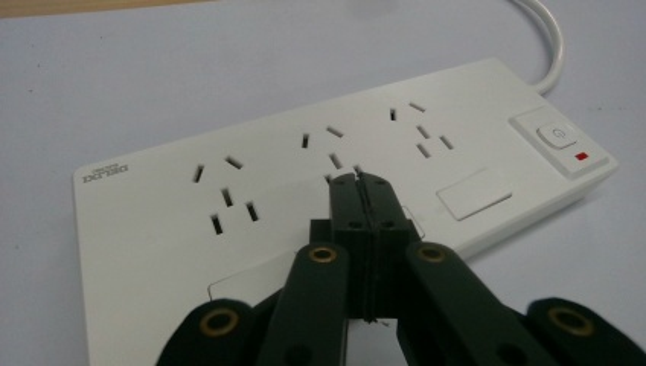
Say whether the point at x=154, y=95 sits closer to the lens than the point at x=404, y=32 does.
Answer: Yes.
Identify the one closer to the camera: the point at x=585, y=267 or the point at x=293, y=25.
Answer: I'd say the point at x=585, y=267.
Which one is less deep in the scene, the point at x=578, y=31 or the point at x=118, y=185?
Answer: The closer one is the point at x=118, y=185.
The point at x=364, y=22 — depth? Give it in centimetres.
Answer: Close to 24.2cm.
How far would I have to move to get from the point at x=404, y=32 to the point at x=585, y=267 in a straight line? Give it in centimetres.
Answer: Approximately 18.3cm.
